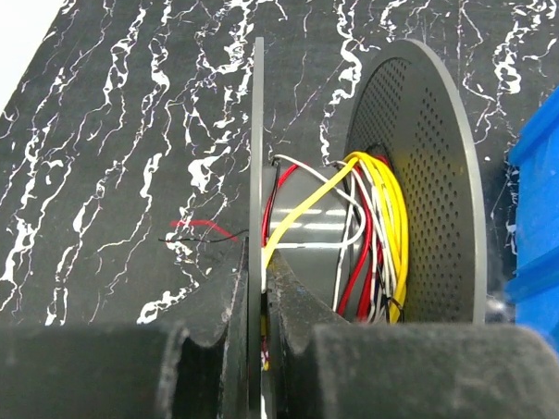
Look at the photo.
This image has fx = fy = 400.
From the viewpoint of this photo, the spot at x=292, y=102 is 17.3 inches away.
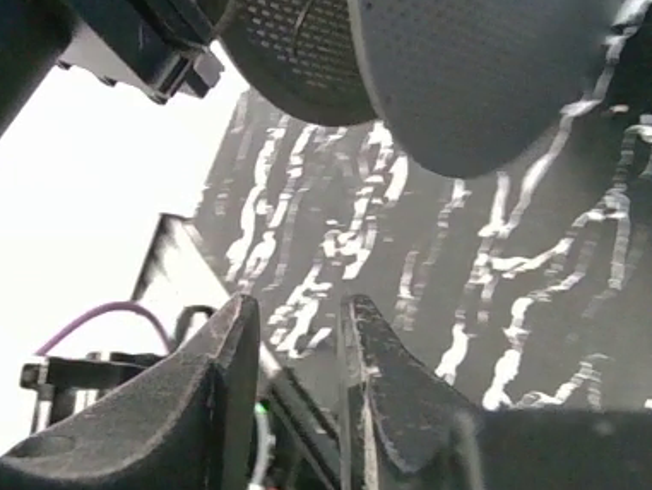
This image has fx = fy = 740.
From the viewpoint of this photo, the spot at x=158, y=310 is 27.4 inches away.
